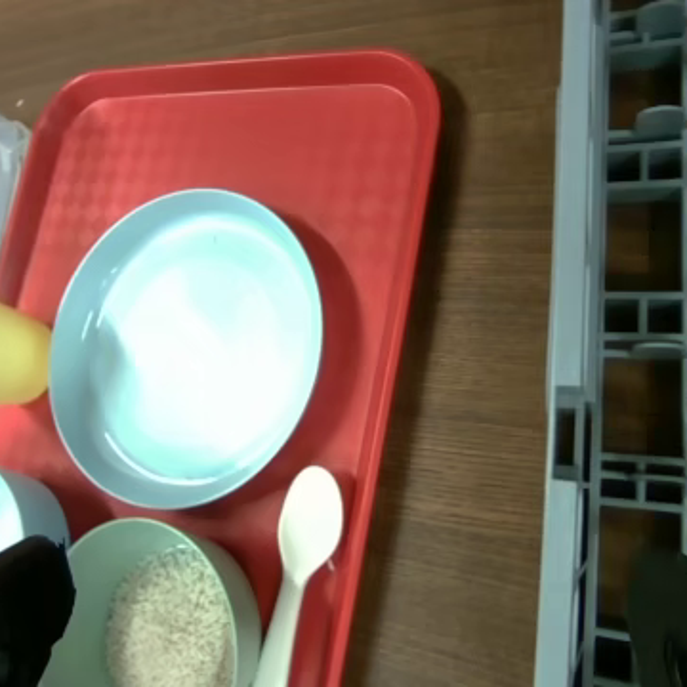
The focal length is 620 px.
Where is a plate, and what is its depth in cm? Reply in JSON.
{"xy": [189, 317], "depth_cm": 37.2}
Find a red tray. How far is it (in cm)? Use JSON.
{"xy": [304, 130], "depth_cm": 37.2}
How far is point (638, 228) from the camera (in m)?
0.290
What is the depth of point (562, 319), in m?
0.198
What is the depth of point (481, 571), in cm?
28.7
